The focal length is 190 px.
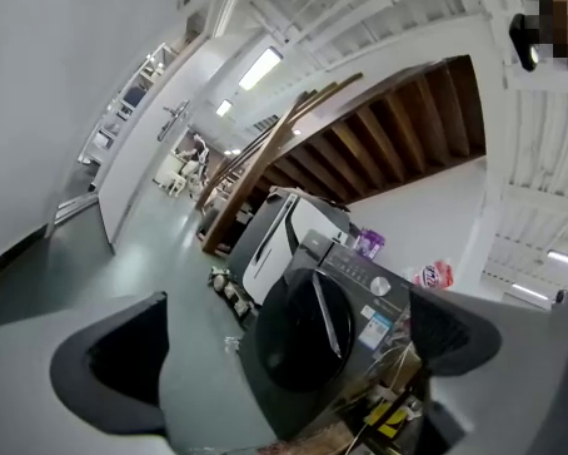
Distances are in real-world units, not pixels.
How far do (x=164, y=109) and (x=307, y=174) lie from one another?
5.723 feet

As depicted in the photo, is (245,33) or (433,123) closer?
(245,33)

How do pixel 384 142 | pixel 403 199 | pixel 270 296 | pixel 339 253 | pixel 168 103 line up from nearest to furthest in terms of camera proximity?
pixel 339 253 < pixel 270 296 < pixel 168 103 < pixel 384 142 < pixel 403 199

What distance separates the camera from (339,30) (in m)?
0.989

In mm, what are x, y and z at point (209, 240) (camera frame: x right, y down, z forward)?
(-851, 154, 2098)

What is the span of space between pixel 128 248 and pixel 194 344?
2.970 ft

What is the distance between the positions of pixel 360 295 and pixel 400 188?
1966 mm

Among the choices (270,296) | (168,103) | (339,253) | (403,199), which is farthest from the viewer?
(403,199)

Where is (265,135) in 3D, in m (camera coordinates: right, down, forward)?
(-0.264, -1.277, 2.437)

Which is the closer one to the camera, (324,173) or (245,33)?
(245,33)

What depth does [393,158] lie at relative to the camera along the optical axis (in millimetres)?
1761

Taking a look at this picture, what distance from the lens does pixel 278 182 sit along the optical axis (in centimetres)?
243.9

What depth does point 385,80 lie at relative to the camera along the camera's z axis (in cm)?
113.8

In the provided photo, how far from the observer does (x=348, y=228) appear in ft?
4.695

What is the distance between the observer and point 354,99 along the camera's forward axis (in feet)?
4.499

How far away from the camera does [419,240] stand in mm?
1742

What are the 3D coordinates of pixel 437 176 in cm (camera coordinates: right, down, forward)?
(176.3, -54.5, 173.1)

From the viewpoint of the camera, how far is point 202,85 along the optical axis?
100.0cm

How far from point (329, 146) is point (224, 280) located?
65.49 inches

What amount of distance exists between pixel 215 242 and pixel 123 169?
1.222m

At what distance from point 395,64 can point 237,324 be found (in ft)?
7.729

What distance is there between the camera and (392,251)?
1.934 m

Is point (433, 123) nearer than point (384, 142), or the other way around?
point (433, 123)
